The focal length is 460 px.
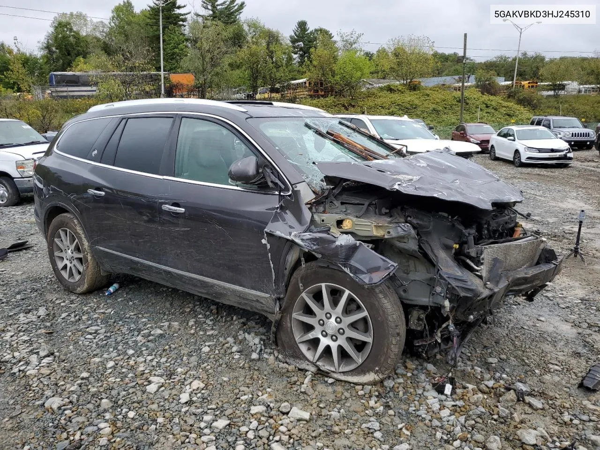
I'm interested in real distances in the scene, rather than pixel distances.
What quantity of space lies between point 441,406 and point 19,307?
4017 mm

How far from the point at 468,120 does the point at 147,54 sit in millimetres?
24697

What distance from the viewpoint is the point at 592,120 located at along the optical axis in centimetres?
3816

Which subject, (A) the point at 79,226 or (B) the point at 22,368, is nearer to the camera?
(B) the point at 22,368

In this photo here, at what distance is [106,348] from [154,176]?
57.4 inches

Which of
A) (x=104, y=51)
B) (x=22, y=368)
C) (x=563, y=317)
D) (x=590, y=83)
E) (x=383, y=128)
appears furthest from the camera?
(x=104, y=51)

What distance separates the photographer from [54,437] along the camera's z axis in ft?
8.80

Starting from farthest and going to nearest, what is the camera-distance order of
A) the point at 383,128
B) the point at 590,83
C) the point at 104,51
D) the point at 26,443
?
the point at 104,51 → the point at 590,83 → the point at 383,128 → the point at 26,443

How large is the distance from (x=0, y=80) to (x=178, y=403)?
7318 cm

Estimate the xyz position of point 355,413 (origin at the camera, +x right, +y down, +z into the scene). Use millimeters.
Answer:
(343, 1174, 2842)

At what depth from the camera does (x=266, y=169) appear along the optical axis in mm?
3270

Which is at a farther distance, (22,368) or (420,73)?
(420,73)

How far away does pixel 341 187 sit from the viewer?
3.19 meters

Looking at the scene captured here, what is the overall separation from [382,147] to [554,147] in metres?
14.5

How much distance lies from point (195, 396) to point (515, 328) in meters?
2.69

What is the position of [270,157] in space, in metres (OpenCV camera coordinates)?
(-0.22, -0.49, 3.32)

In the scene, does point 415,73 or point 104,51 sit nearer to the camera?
point 415,73

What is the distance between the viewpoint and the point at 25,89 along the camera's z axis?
106 feet

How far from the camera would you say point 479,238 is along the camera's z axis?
3.34 m

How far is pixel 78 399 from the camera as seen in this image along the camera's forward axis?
303cm

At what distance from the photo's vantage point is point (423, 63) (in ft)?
141

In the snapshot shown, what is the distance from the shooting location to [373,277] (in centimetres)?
276

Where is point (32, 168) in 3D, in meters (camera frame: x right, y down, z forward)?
(-5.68, -1.19, 9.69)
